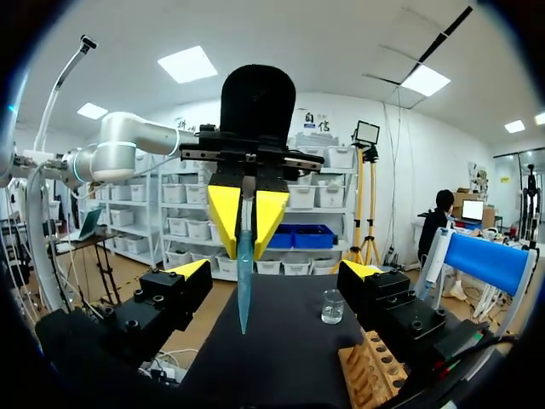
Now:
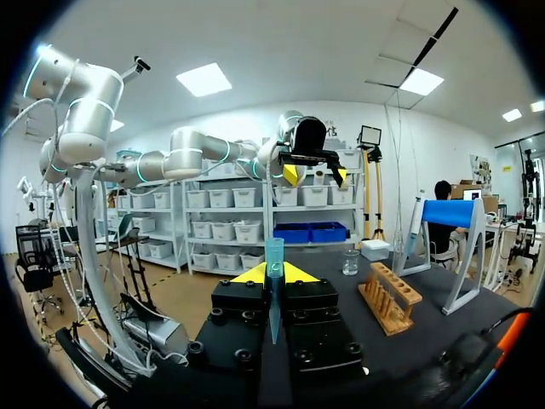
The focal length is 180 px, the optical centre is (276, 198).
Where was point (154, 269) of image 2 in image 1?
[130, 265]
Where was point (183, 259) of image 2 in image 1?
[159, 256]
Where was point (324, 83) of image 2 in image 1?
[320, 74]
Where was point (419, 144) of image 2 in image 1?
[417, 147]
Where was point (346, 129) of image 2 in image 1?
[340, 124]
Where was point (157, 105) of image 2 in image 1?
[141, 91]
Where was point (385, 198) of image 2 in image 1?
[378, 203]
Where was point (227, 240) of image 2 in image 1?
[203, 240]
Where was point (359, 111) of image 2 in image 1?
[356, 106]
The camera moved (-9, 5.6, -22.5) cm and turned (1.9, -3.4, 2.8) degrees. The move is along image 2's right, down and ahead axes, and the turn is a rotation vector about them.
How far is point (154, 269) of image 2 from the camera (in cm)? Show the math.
Match in image 1: (130, 265)
Lens distortion: too large to triangulate
Depth by eye ≈ 221.0 cm
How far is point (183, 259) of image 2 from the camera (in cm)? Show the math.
Match in image 1: (159, 256)
Lens distortion: too large to triangulate
Depth by eye ≈ 244.2 cm
